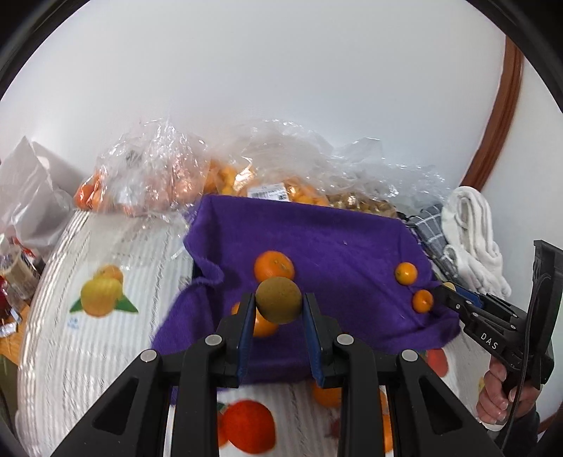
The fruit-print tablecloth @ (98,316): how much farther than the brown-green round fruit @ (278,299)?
0.041 m

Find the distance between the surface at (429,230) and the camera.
0.353 m

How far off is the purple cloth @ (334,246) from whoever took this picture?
0.298 m

